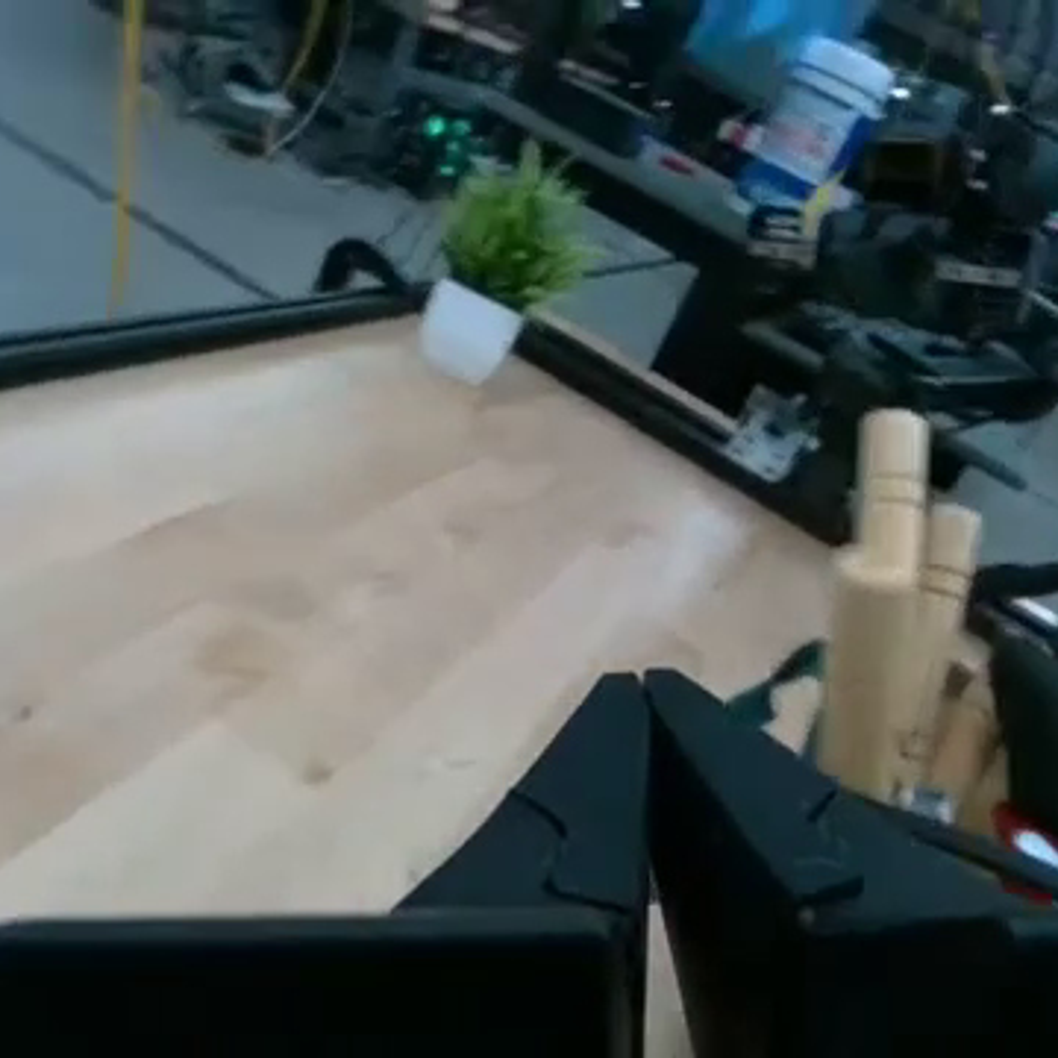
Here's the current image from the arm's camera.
[request] From the camera's view, the space between the wooden handle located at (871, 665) and the plant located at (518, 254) lies on which side of the wooden handle, left or right?
A) left
B) right
[reply] A) left
[request] If the plant and the wooden handle were both pushed rightward across the camera's view, which of the plant or the wooden handle would be in the lead?
A) the plant
B) the wooden handle
[reply] B) the wooden handle
[request] After rotating the image 180 degrees, would the plant be shown higher than the wooden handle?
A) yes
B) no
[reply] B) no
[request] With y measured downward from the top of the image, whose center has the higher y number, the wooden handle or the plant?
A) the plant
B) the wooden handle
[reply] B) the wooden handle
